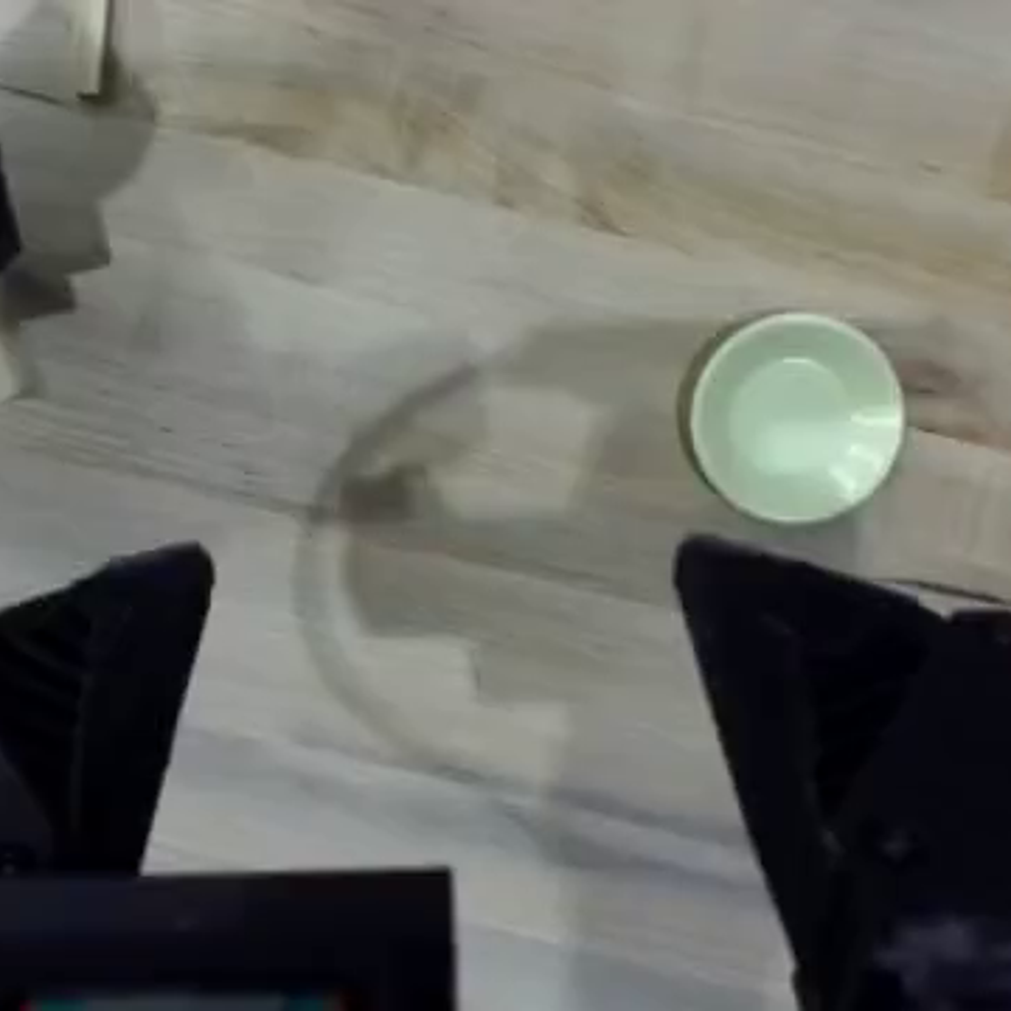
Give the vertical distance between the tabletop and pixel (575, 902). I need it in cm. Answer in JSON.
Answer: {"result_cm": 0.0}
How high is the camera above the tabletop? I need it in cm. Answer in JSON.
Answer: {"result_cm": 40.4}
